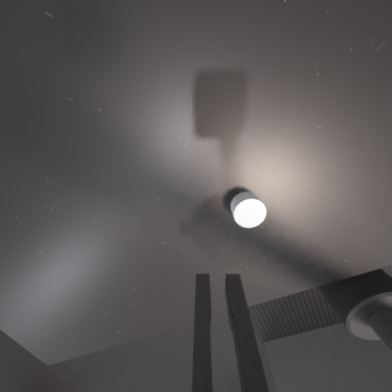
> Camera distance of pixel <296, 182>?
18.3 cm.
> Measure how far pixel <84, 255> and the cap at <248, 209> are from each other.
20.8 cm.
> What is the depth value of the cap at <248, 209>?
17.2 cm.
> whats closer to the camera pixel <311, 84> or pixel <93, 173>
Pixel <311, 84>.
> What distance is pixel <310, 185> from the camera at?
18.4 cm.
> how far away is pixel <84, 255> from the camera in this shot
22.4 cm.
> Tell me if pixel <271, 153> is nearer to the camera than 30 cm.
Yep.
